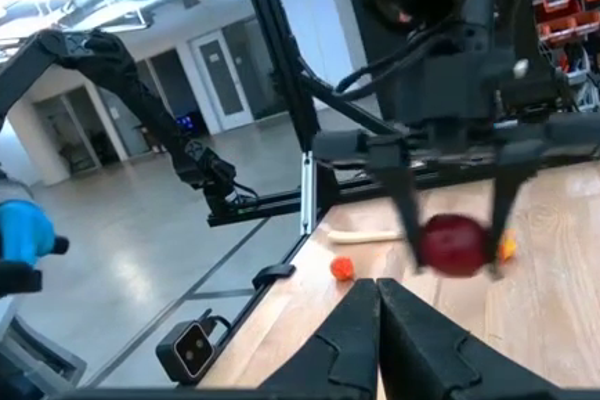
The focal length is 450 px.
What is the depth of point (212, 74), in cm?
495.9
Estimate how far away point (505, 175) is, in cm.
26.4
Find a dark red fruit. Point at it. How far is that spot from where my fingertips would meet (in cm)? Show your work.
Where the fingertips would meet: at (372, 296), depth ≈ 10.9 cm
Dark red fruit: at (455, 235), depth ≈ 28.0 cm
Ahead = object depth - fingertip depth = 28.0 - 10.9 = 17.1 cm
Right of the fingertips ≈ 6.9 cm
Down from the fingertips ≈ -0.9 cm
Distance = sqrt(ahead^2 + right^2 + down^2) = sqrt(17.1^2 + 6.9^2 + (-0.9)^2) = 18.5 cm
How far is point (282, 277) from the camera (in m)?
0.61
